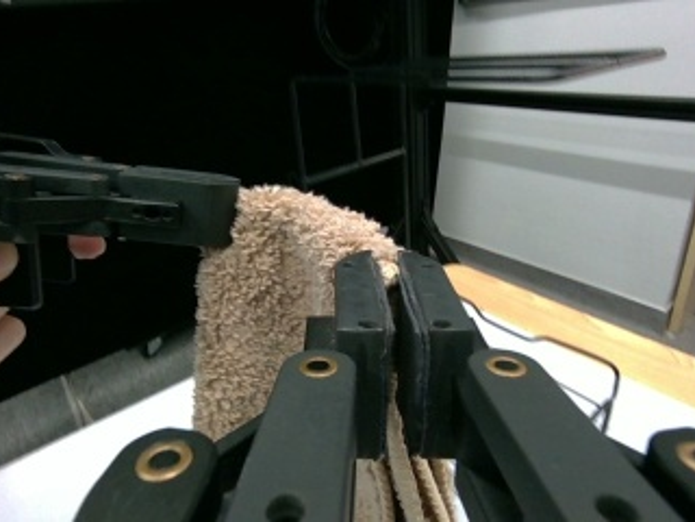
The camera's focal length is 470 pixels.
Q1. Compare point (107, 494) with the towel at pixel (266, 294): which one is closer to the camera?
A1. Point (107, 494)

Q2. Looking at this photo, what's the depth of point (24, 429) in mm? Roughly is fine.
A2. Approx. 1292 millimetres

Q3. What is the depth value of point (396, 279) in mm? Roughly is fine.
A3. Approx. 106 millimetres

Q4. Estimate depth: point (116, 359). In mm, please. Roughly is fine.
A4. Approx. 1544 millimetres

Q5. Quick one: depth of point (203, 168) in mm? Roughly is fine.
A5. Approx. 1288 millimetres

